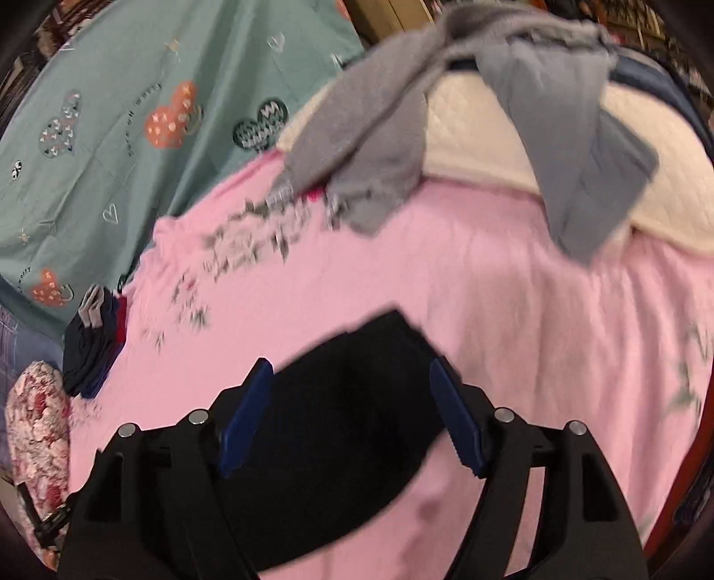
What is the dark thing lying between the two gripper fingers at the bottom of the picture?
A piece of black cloth
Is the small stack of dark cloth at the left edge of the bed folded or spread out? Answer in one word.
Folded
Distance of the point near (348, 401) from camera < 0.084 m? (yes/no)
no
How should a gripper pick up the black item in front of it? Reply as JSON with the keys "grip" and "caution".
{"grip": "pinch a raised fold or edge of the fabric", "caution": "avoid catching the sheet underneath"}
